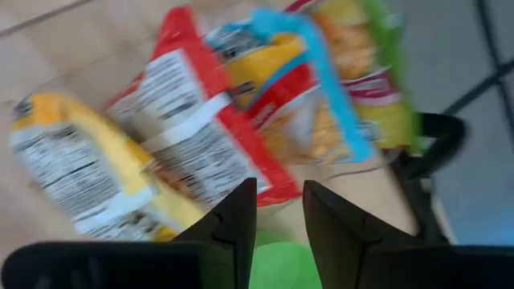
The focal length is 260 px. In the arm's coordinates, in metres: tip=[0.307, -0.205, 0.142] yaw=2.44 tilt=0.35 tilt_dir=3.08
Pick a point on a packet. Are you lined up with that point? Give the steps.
Packet: at (90, 167)
Going straight down, the gripper lands at: (255, 168)
Error right in the picture ≈ -0.083 m
Error up in the picture ≈ 0.004 m
Picture right, in the arm's axes = (cos(yaw), sin(yaw)) = (cos(2.44), sin(2.44)) = (-0.764, 0.645)
Picture up, in the arm's axes = (-sin(yaw), cos(yaw)) = (-0.645, -0.764)
Move = error right * picture right + error up * picture up = -0.083 * (-0.764, 0.645) + 0.004 * (-0.645, -0.764) = (0.061, -0.057) m
Goal = tip + move = (0.307, -0.205) + (0.061, -0.057) = (0.368, -0.262) m
Distance to move = sqrt(0.061^2 + (-0.057)^2) = 0.083 m
Lined up (within 0.02 m)? 0.083 >= 0.02, so no
